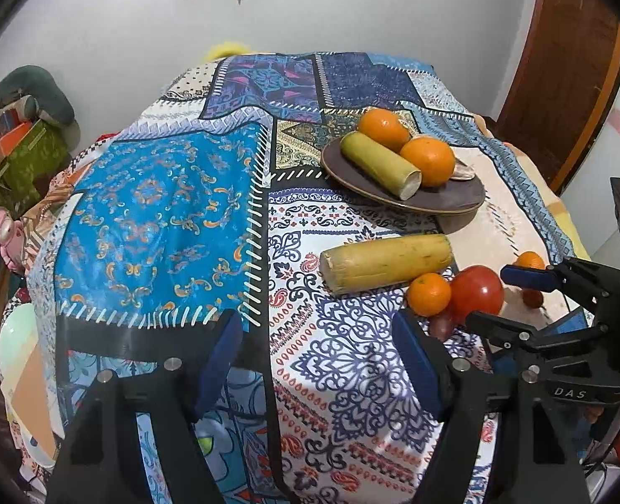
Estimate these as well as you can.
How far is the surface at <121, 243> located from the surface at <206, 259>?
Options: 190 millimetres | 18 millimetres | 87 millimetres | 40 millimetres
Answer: 87 millimetres
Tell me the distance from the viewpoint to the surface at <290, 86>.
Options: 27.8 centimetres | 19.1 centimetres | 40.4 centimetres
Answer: 40.4 centimetres
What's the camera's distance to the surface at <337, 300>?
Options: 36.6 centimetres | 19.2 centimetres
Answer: 19.2 centimetres
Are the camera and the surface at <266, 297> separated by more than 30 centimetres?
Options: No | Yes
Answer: No
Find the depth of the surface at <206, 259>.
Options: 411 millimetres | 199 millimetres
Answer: 199 millimetres
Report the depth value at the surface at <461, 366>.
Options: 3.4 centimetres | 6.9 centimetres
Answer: 6.9 centimetres
